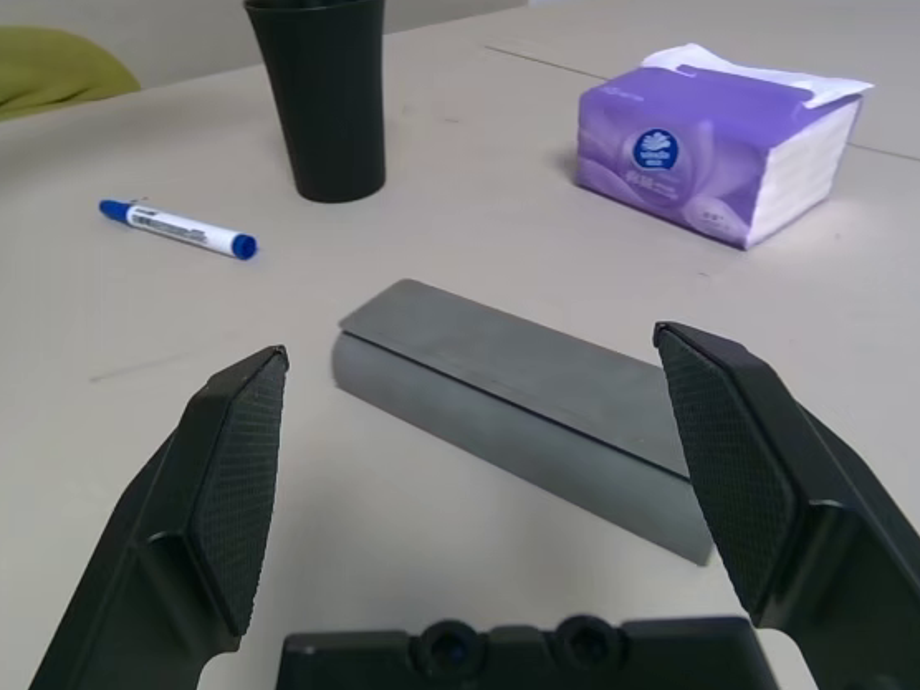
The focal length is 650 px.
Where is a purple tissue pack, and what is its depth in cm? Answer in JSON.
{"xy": [722, 154], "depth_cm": 32.7}
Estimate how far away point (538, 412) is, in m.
0.221
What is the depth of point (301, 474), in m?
0.240
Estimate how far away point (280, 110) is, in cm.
39.7
